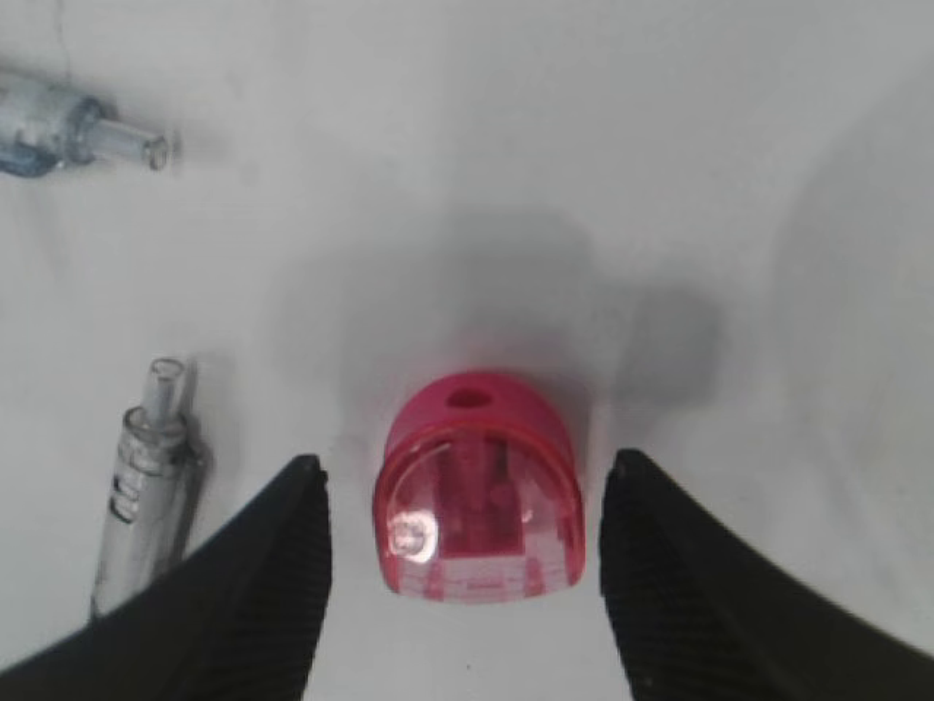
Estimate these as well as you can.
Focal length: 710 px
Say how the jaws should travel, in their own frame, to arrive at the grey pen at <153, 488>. 5.7 cm left, then 0.9 cm down, then 1.0 cm forward
